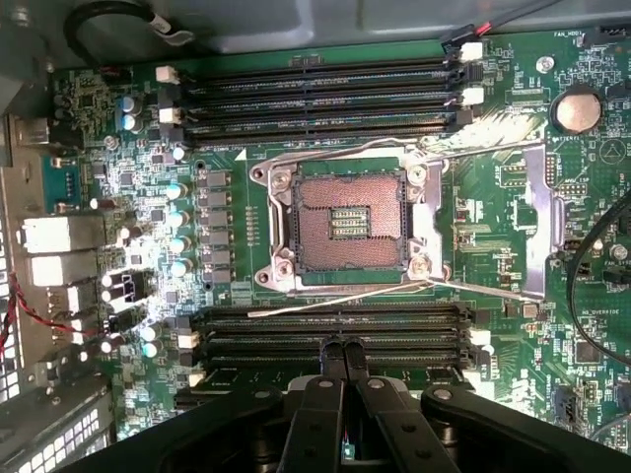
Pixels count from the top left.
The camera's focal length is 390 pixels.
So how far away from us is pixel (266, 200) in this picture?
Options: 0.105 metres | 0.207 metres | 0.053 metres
0.207 metres
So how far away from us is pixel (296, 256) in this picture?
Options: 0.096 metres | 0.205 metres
0.205 metres
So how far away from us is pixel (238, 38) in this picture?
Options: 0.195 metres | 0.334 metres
0.195 metres
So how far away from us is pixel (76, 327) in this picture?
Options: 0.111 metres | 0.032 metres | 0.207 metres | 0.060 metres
0.207 metres
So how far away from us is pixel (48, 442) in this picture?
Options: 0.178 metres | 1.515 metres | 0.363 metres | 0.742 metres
0.178 metres
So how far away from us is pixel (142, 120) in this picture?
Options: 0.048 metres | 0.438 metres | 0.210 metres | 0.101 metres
0.210 metres
